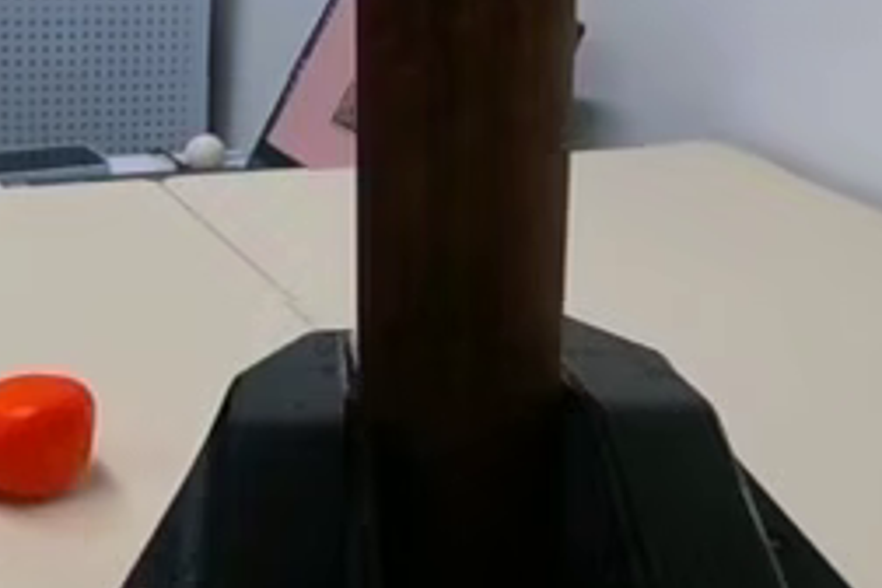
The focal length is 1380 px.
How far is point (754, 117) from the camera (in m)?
0.870
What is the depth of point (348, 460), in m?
0.074
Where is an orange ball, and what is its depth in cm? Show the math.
Position in the image: (33, 428)
Endpoints: (29, 376), (29, 498)
Apparent size = 498 - 376 = 122 px
True size: about 3.7 cm
Distance = focal length * true size / apparent size = 1380 * 3.7 / 122 = 41.9 cm
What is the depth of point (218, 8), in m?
1.456
